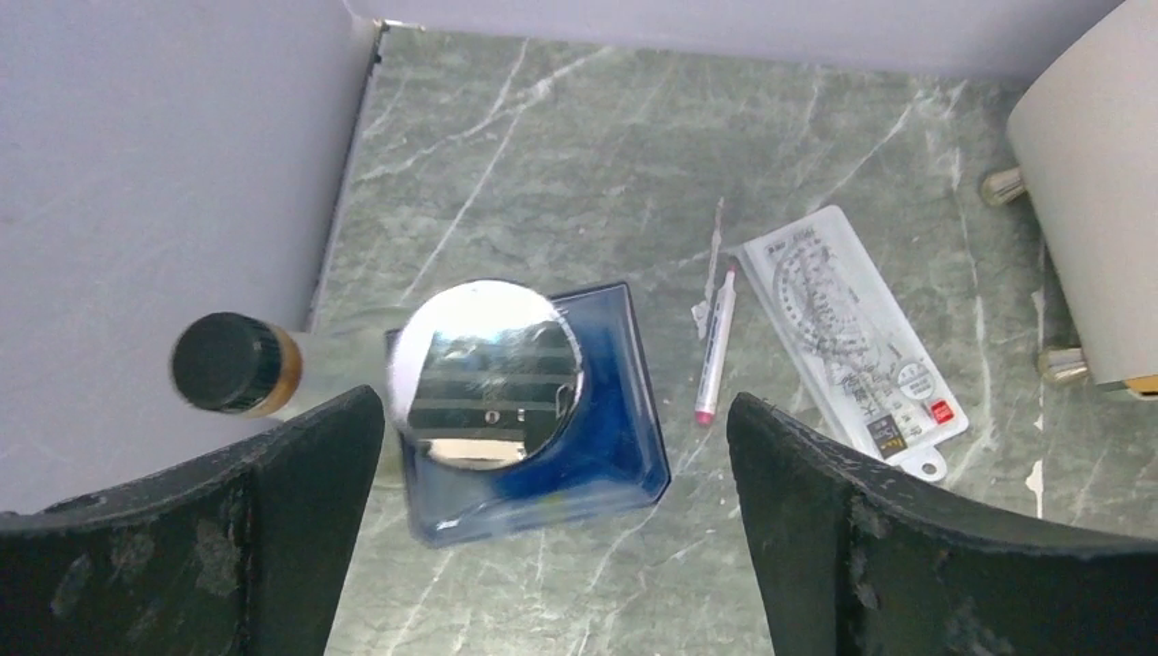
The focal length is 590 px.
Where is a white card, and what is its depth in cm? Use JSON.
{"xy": [847, 342], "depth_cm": 39.7}
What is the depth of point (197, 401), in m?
0.160
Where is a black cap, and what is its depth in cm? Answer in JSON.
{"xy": [226, 362], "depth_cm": 16.2}
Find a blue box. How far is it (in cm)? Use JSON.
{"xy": [623, 458], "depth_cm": 13.5}
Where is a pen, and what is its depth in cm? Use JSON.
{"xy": [716, 349], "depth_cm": 39.8}
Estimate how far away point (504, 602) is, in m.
0.384
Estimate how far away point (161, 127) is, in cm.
31.1
